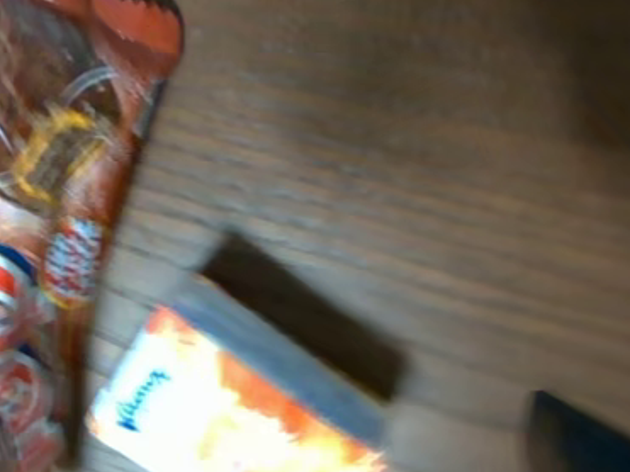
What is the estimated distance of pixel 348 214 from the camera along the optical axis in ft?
0.521

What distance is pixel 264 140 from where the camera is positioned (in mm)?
158

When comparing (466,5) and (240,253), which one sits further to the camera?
(240,253)

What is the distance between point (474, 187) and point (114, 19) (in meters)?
0.107

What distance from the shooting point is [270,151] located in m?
0.158

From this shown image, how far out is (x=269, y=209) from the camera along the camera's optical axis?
6.38 inches

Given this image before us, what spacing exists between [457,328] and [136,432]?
0.318ft

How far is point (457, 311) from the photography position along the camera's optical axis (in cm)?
16.0

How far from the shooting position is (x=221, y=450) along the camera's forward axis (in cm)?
15.0

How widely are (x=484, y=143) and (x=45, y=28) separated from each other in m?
0.119

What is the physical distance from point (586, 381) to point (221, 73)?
13.3 cm

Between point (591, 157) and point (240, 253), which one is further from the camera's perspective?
point (240, 253)

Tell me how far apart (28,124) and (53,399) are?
9.2 cm

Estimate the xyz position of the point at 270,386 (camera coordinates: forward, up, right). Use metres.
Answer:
(0.145, -0.040, -0.012)

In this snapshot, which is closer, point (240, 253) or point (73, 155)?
point (73, 155)

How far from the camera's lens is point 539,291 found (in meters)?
0.156

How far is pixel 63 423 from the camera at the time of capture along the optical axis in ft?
0.617

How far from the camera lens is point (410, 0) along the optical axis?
0.145 metres

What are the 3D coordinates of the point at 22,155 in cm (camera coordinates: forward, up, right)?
(13.6, 2.1, -7.6)

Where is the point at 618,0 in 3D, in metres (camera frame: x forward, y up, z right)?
(0.138, 0.055, 0.071)

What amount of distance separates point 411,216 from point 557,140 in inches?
1.59
